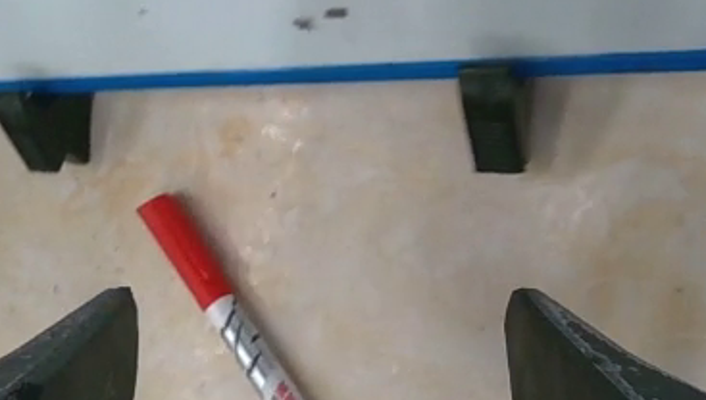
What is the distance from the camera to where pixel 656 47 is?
18.5cm

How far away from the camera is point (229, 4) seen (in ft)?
0.703

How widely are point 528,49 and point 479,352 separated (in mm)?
84

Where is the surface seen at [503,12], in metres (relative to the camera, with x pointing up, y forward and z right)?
(0.043, 0.190, 0.034)

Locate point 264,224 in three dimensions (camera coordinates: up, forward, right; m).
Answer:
(-0.007, 0.256, -0.027)

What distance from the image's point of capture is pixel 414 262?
0.236 metres

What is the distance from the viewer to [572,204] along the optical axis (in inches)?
8.58

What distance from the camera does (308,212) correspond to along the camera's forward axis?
0.250m

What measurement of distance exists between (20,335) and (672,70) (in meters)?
0.234

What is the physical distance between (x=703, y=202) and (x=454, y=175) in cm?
6.4

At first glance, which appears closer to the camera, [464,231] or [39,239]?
[464,231]

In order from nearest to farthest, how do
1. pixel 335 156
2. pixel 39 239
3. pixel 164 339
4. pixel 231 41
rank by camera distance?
pixel 231 41 → pixel 335 156 → pixel 164 339 → pixel 39 239

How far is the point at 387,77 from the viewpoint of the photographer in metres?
0.219

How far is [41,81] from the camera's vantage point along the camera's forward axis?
0.265 meters

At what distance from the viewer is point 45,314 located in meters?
0.293

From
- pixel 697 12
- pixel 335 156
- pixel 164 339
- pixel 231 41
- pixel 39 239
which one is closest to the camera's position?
pixel 697 12

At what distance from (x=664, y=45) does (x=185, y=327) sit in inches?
6.57

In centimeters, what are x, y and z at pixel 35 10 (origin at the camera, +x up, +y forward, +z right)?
(5.5, 23.9, -9.2)

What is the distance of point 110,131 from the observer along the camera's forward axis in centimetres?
28.1

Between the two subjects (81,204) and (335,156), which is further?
(81,204)

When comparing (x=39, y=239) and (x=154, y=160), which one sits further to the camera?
(x=39, y=239)

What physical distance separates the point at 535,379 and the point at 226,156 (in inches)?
6.24

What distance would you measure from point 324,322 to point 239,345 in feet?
0.093
